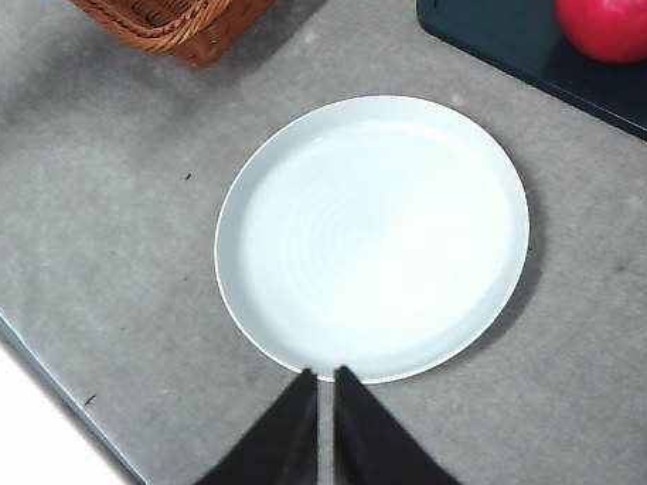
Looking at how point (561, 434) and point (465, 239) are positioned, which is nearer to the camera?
point (561, 434)

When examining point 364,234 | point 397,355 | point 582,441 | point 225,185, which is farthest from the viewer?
point 225,185

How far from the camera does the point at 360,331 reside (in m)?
0.364

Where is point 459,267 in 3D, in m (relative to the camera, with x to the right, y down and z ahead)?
(0.078, 0.015, 0.365)

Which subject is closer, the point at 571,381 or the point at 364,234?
the point at 571,381

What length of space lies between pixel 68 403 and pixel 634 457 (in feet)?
1.049

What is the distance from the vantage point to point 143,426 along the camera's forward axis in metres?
0.377

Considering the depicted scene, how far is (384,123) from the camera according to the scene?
41.5 centimetres

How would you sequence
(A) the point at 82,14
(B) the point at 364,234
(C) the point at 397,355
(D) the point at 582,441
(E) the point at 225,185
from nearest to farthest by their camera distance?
(D) the point at 582,441 → (C) the point at 397,355 → (B) the point at 364,234 → (E) the point at 225,185 → (A) the point at 82,14

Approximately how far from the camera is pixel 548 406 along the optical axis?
327mm

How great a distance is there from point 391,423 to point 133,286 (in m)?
0.348

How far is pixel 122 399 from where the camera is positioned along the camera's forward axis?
1.269 feet

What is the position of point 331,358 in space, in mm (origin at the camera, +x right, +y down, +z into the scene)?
(5, 65, 358)

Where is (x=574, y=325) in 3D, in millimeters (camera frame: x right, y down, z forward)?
(133, 44, 341)

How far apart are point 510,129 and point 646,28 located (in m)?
0.090

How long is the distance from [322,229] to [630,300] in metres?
0.177

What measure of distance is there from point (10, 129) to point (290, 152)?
245 millimetres

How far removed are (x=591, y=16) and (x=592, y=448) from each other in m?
0.233

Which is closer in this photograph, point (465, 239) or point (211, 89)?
point (465, 239)

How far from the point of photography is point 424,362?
338 mm

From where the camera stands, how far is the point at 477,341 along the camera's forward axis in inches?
13.74

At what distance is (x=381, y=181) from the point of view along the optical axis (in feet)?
1.316

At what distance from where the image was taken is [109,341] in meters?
0.406
